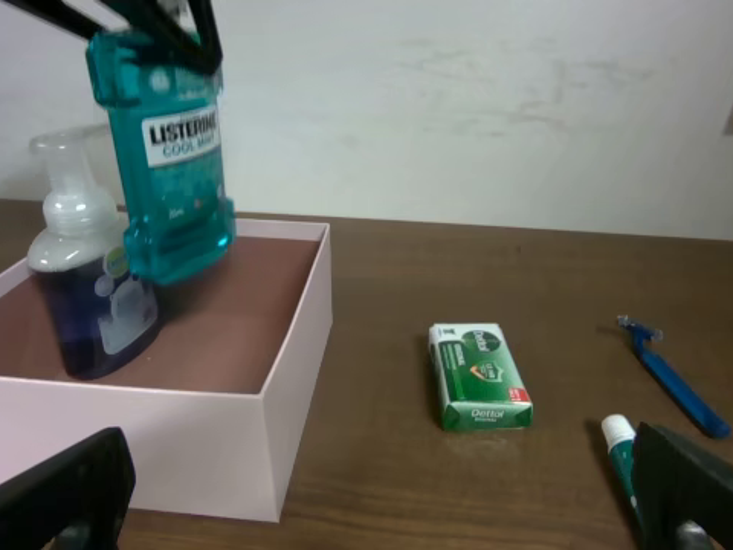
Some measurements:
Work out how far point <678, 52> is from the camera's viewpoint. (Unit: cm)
50.5 cm

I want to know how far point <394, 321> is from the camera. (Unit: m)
0.433 m

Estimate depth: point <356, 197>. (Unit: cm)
62.3 cm

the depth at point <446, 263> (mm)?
531 mm

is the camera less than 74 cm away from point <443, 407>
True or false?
true

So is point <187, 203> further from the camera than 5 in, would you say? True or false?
true

